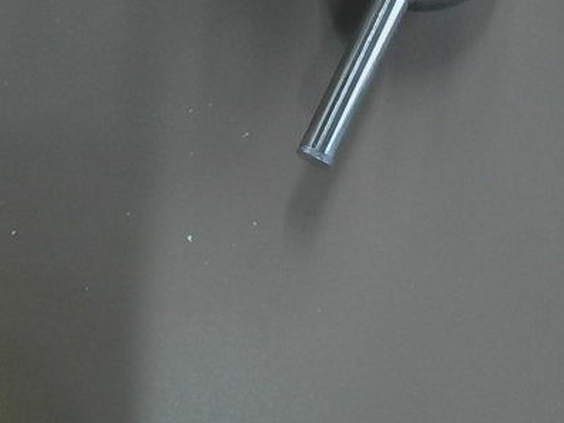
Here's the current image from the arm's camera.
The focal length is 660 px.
[request] Find the depth of the spot at [56, 114]. A rough figure will do.
[reply] 359 millimetres.
[request] Quick one: depth of the spot at [556, 96]? A rough figure will do.
[reply] 378 millimetres.
[request] The spot at [192, 202]: less than 200 millimetres from camera?
[reply] No.
[request] What is the true 3D distance from the spot at [234, 9] to the spot at [556, 96]? A rough figure will do.
[reply] 187 millimetres.
[request] Measure how far the spot at [7, 94] and the spot at [192, 202] are from each other. A rough figure will do.
[reply] 118 millimetres.
